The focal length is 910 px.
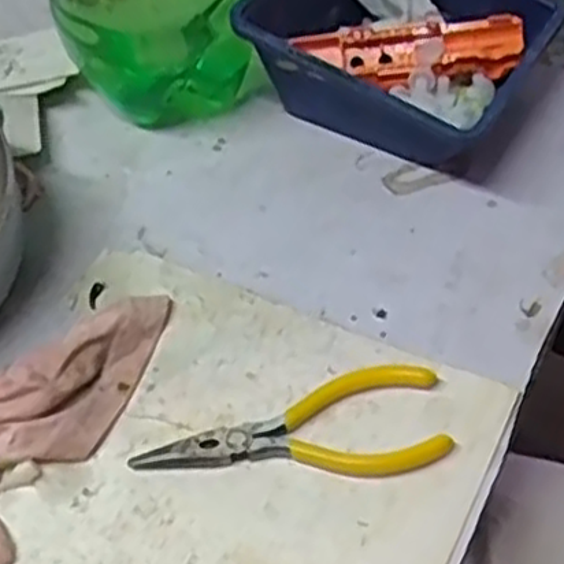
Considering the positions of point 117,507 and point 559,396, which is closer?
point 117,507

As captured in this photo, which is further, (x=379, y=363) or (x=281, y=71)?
(x=281, y=71)

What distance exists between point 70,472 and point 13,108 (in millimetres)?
210

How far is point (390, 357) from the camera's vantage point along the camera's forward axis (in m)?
0.40

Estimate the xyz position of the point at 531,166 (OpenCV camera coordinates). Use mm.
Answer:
(128, -59, 462)

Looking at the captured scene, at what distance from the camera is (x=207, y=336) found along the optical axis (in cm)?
41.6

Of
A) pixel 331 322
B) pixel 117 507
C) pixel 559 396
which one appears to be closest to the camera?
pixel 117 507

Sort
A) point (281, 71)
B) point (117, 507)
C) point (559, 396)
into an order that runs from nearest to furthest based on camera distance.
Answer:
point (117, 507)
point (281, 71)
point (559, 396)

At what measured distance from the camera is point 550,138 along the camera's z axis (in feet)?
1.55

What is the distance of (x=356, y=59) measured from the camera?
1.555ft

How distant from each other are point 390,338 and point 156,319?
0.11 metres

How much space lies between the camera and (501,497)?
434mm

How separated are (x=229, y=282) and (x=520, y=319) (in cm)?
13.7

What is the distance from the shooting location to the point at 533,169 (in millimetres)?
461

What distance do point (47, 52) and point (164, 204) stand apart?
0.13 metres

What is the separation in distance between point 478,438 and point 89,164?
0.25 metres

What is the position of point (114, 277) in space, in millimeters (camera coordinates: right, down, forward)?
(-79, -2, 440)

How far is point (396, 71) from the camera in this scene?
46.8 cm

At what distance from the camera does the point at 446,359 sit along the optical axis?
15.64 inches

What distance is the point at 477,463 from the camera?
363 mm

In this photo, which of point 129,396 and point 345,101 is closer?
point 129,396

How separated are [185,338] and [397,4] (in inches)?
8.37

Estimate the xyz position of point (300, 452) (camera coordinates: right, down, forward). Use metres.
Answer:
(0.008, 0.070, 0.370)
